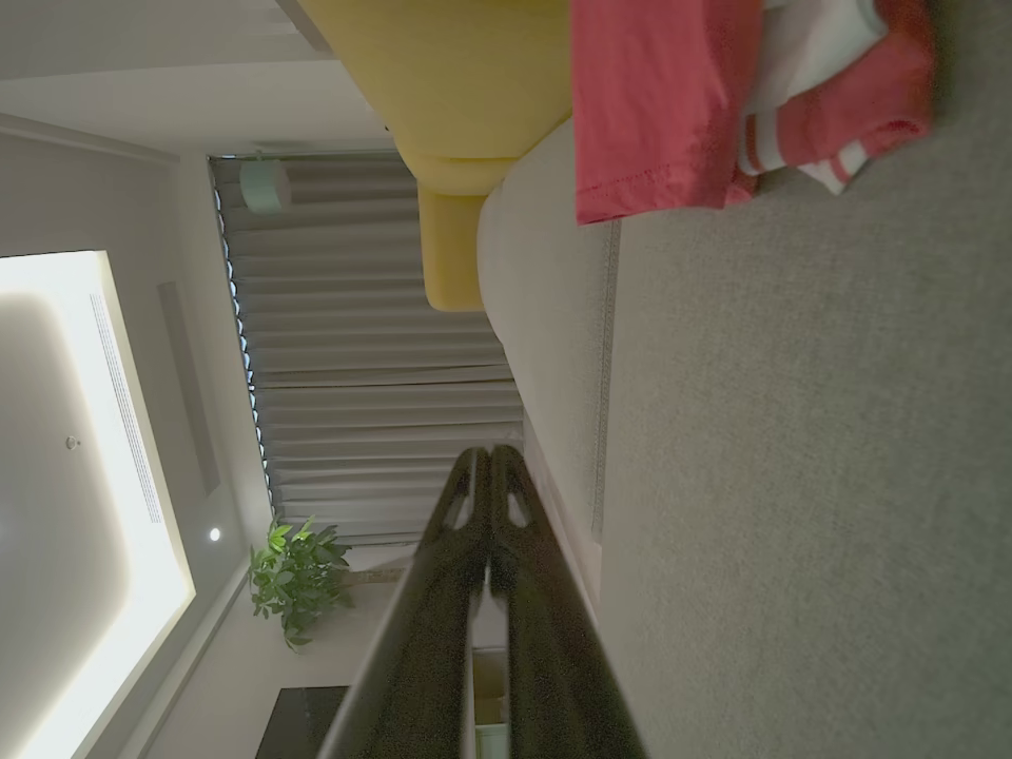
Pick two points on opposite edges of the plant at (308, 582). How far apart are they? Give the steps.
Real size ≈ 58.8 cm
Edge pixels: (252, 591), (342, 578)
Size in pixels = √((342 − 252)² + (591 − 578)²) = 91 px
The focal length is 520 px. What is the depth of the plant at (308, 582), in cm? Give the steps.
Depth = focal length × real size / size in pixels = 520 × 58.8 / 91 = 336.0 cm
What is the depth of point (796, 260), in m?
0.17
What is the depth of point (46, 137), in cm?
216.7
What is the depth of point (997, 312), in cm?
10.5
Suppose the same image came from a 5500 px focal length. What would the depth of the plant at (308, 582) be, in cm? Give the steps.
Depth = focal length × real size / size in pixels = 5500 × 58.8 / 91 = 3553.8 cm
